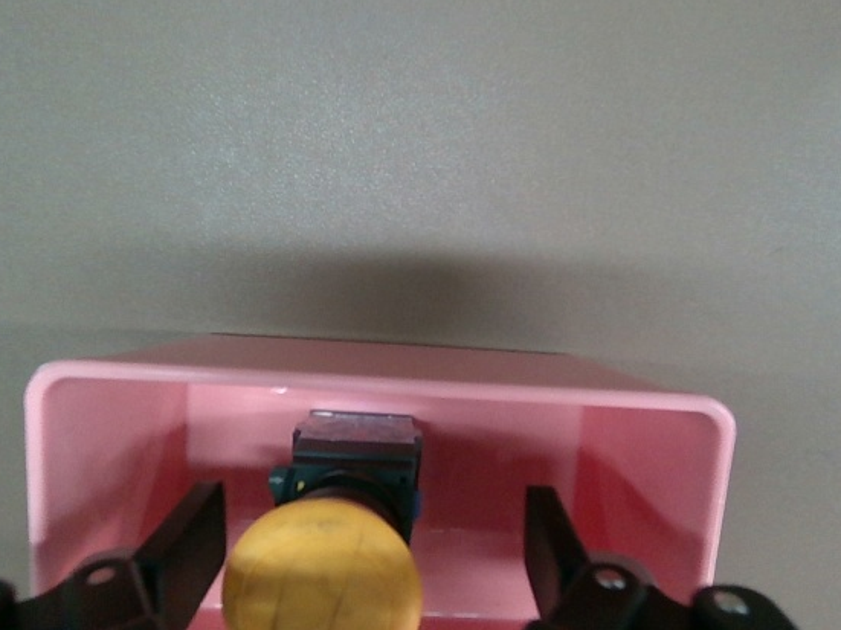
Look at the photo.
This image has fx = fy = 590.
**Question:** Should a centred tool travel towards or away from the left side of the frame to grab the pink bin seen at (644, 458)?
**Answer:** away from

**Question:** Should a rope on the pink bin seen at (644, 458) be pulled rightwards to centre it in the frame?
**Answer:** no

